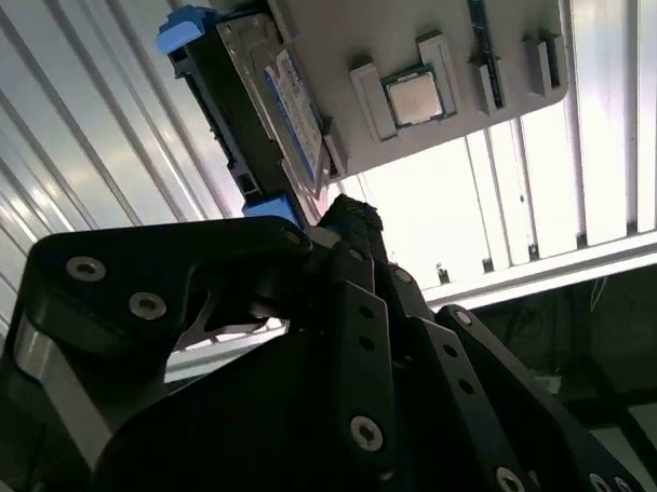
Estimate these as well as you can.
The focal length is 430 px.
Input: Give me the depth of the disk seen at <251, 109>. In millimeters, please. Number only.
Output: 166
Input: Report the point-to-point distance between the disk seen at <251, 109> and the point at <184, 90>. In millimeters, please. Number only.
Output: 176
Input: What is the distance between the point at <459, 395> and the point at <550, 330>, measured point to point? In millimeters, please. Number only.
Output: 1578
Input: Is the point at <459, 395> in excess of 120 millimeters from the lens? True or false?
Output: false
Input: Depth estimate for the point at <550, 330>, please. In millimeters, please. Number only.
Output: 1456
